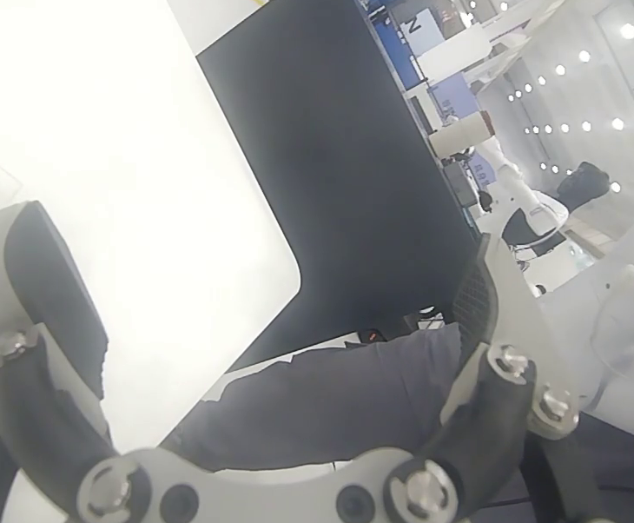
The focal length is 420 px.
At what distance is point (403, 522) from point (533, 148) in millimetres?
7123

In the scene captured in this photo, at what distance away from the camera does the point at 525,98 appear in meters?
6.10

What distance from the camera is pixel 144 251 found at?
0.39 meters

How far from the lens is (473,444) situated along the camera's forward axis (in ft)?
0.25

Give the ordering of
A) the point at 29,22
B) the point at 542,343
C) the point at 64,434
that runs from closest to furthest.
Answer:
the point at 64,434
the point at 542,343
the point at 29,22

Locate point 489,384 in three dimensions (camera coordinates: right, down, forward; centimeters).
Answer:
(3.3, 2.4, 8.7)

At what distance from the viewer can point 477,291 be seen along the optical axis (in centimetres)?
11.3

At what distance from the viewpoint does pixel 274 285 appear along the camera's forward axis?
1.953ft

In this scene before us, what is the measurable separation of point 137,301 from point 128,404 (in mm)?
88

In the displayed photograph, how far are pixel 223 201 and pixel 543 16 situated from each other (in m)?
6.98

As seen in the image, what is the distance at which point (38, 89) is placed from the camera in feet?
1.09

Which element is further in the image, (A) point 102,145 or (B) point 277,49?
(B) point 277,49

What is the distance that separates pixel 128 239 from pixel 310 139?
582mm

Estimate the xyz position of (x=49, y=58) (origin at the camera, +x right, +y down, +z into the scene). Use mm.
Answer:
(-258, -195, 357)

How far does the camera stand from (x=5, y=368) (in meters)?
0.07

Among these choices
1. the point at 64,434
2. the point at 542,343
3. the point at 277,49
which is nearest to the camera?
the point at 64,434

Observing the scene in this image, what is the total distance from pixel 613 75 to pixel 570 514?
286.44 inches

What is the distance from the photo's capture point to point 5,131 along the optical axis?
292 millimetres

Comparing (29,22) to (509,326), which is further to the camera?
(29,22)

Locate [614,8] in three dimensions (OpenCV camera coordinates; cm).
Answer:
(378.7, -318.1, 514.0)

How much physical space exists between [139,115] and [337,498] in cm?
48.5

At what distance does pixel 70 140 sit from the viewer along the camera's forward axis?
35.1 cm
